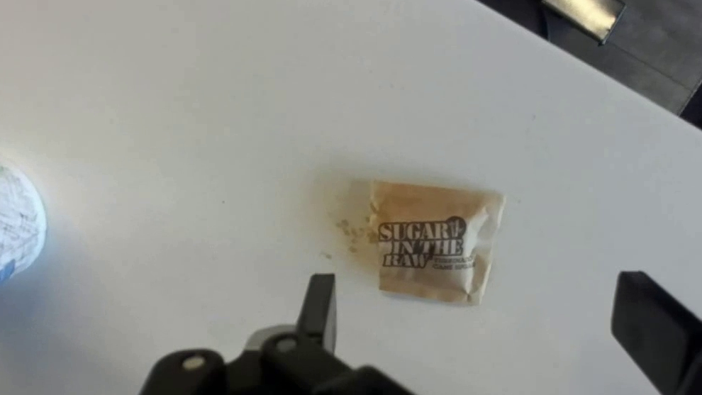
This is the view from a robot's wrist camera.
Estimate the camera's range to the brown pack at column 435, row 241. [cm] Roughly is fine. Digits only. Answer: 21
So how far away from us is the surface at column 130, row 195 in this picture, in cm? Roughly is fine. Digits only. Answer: 23
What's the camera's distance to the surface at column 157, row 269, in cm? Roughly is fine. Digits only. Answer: 24
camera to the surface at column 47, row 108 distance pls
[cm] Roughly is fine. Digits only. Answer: 23
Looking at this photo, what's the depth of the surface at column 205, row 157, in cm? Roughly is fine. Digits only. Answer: 22
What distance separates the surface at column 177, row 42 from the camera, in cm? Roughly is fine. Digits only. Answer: 21
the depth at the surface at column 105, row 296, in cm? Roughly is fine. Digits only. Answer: 24
